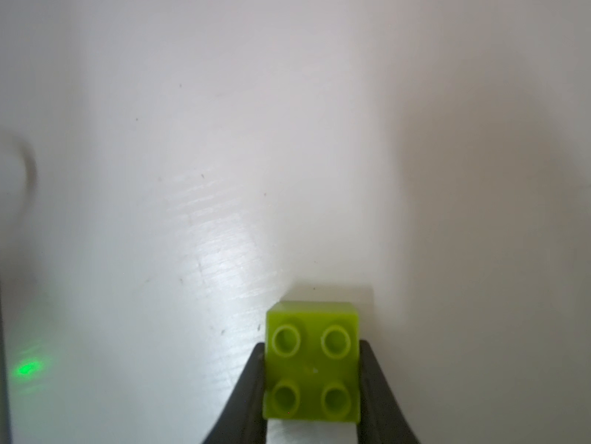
<question>I want to know how far the lime four-stud lego brick at pixel 312,369 is from the camera. [mm] Digits only.</question>
<answer>83</answer>
<question>Who is nearer to the camera, the spot at 383,393 or the spot at 262,346?</question>
<answer>spot at 383,393</answer>
<question>Depth of the spot at 369,302 from the viewer? [mm] Digits only.</question>
<answer>99</answer>
<question>How far apart are the spot at 191,241 and the lime four-stud lego brick at pixel 312,369 in real space, point to point? [mm] Digits only.</question>
<answer>69</answer>
